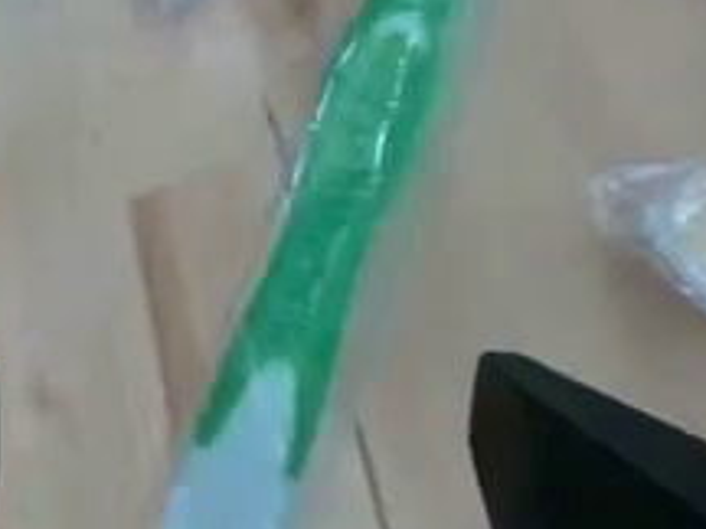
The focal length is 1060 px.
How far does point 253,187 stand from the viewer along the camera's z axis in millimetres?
276

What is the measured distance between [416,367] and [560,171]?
5.6cm

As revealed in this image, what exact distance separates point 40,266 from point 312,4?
0.103 m

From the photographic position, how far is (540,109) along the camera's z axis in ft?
0.866

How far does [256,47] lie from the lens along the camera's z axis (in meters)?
0.290

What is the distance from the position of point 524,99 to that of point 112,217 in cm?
11.0

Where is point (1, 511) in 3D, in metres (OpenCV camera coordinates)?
(-0.090, 0.063, 0.262)

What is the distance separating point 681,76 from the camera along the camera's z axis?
10.19 inches

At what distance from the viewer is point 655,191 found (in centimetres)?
24.7

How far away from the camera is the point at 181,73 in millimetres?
293

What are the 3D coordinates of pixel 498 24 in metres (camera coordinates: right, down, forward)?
(0.035, -0.060, 0.274)

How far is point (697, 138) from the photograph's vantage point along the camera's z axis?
254mm

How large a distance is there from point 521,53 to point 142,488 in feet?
0.462

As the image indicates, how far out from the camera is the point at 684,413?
0.235 m

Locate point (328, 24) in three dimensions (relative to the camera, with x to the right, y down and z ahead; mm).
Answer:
(-7, -65, 287)

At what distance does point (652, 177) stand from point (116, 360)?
0.134 m

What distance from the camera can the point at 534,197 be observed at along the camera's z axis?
25.7 cm
